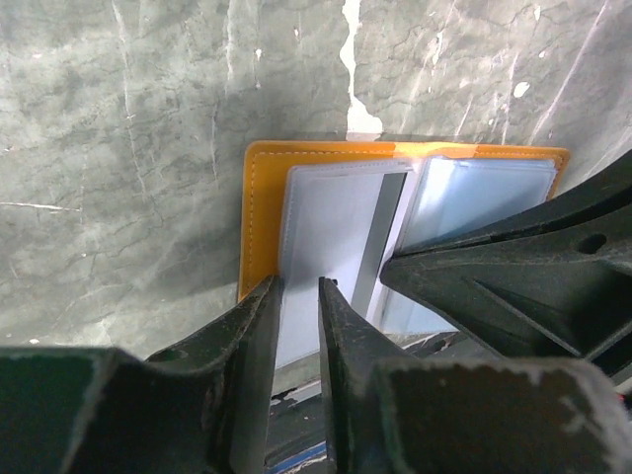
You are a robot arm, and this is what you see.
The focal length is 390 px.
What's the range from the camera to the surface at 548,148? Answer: 19.4cm.
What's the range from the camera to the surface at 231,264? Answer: 14.9cm.
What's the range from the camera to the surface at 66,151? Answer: 10.8cm.
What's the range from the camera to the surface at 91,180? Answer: 11.4cm.
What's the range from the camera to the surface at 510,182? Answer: 17.3cm.
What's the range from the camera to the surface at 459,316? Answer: 16.6cm.
